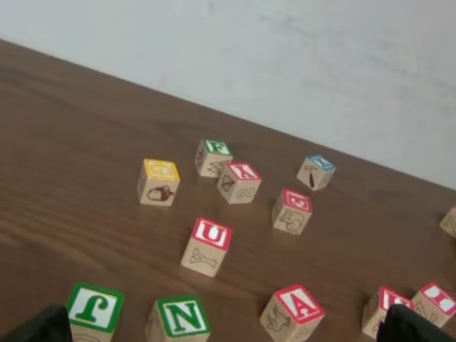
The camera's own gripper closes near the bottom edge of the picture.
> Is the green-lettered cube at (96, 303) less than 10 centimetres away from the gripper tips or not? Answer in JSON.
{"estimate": false}
